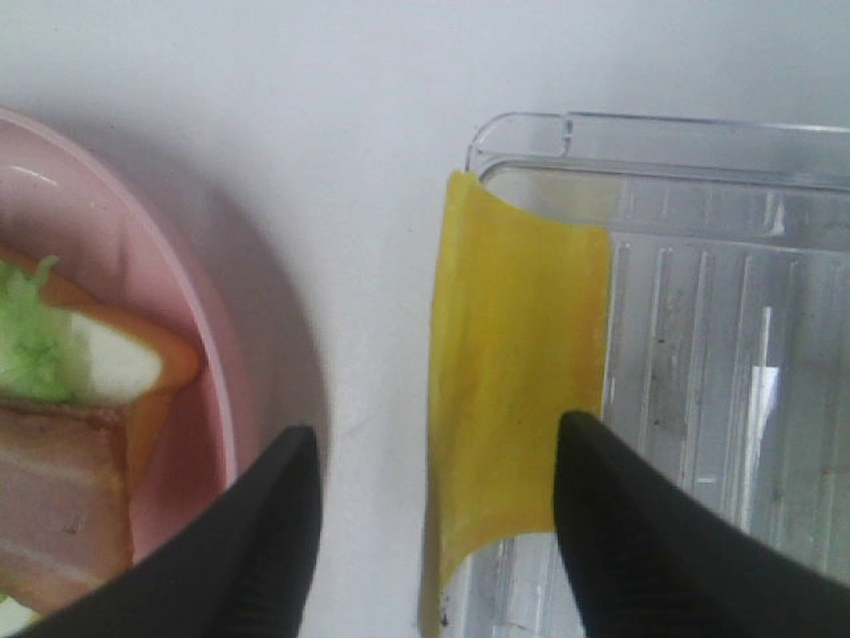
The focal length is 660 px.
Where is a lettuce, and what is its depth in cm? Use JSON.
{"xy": [43, 359], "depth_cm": 17.4}
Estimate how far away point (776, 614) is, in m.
0.062
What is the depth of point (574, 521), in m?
0.107
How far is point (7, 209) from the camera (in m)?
0.203
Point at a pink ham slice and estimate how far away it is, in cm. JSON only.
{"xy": [67, 541], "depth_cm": 16.3}
